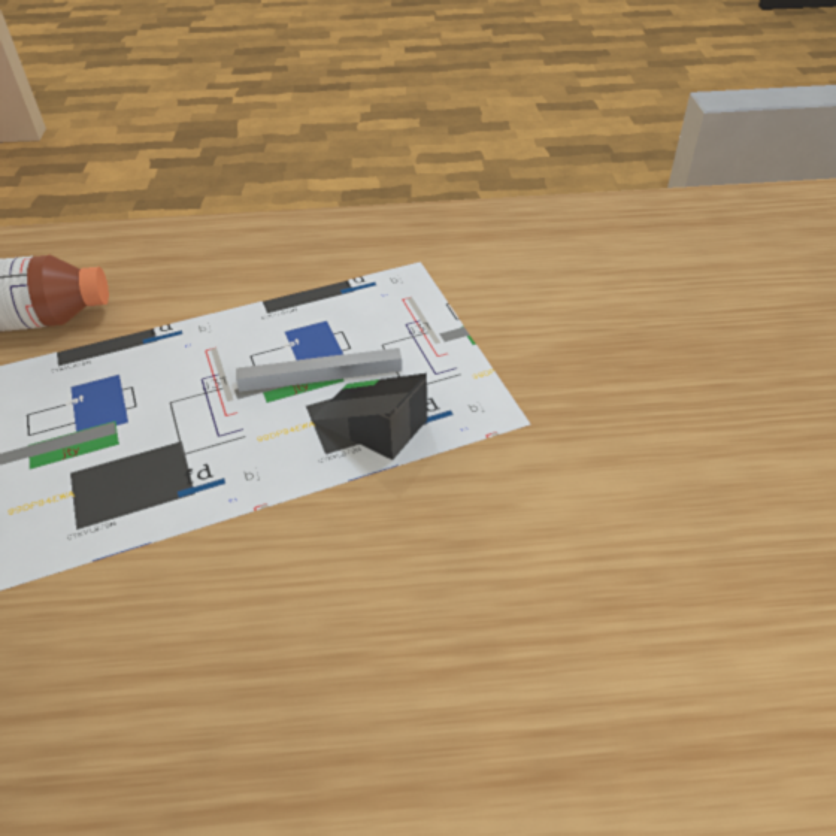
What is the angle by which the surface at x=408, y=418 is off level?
about 90 deg
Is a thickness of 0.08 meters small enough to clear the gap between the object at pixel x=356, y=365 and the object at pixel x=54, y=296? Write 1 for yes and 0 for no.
1
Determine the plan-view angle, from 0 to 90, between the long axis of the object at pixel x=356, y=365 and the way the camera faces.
about 82 deg
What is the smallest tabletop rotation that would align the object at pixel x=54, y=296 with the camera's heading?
about 83 deg
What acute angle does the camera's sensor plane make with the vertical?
about 47 deg
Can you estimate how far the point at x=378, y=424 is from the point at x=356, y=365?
about 0.08 meters
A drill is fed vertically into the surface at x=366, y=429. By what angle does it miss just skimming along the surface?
about 0 deg
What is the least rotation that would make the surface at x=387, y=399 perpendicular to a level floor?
about 57 deg
